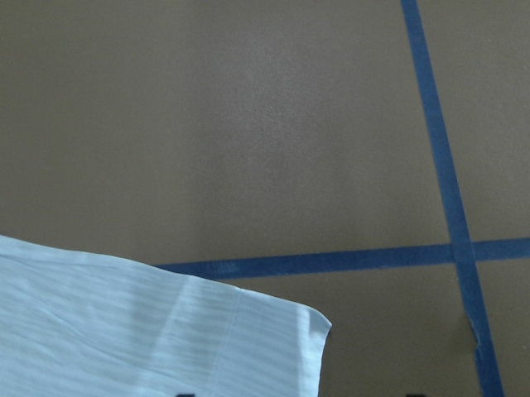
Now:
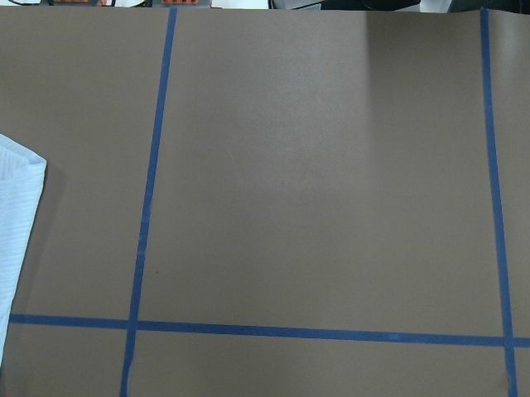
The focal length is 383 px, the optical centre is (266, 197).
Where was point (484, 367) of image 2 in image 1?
[418, 310]
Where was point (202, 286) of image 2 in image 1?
out of view
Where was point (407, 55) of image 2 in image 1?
out of view
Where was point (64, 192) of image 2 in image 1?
out of view
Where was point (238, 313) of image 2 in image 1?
out of view
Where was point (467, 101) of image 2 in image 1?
out of view
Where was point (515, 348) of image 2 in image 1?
[477, 264]
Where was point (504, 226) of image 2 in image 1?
[431, 50]
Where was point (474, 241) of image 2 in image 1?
[379, 81]
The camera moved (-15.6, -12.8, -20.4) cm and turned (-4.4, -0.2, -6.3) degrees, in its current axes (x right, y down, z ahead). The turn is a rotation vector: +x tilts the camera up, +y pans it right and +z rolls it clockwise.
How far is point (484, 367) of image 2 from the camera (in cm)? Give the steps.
Same point in image 1: (418, 310)
Lens distortion: small
Corrected for the turn = (418, 310) rotated by (4.4, 0.2, 6.3) degrees = (405, 294)
Shift in x = 405 - 484 = -79 px
Pixels from centre = 405 - 266 = 139 px
Depth = (focal length * move right - pixels from centre * move ahead) / shift = (383 * (-15.6) - 139 * (-20.4)) / (-79) = (-5974.8 - (-2835.6)) / (-79) = -3139.2 / (-79) = 39.7 cm
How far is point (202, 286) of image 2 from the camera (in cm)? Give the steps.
Same point in image 1: out of view, so can't triangulate
Estimated depth: about 42.3 cm
